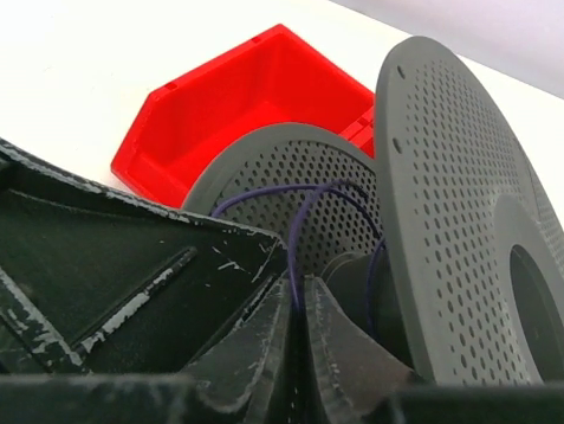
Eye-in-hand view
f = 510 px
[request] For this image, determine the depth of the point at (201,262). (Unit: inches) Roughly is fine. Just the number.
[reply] 5
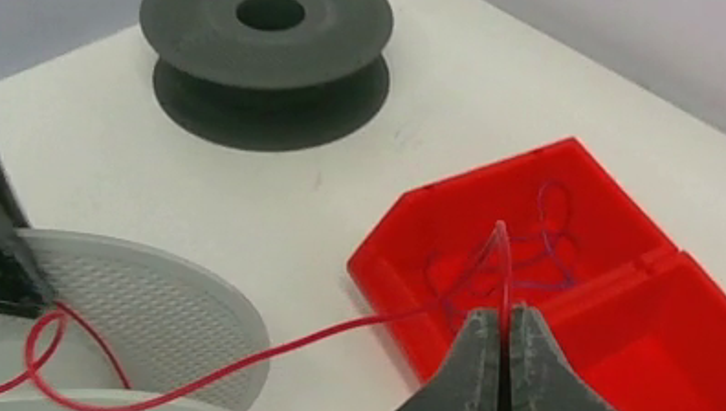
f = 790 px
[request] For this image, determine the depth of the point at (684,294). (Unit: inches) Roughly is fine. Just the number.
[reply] 19
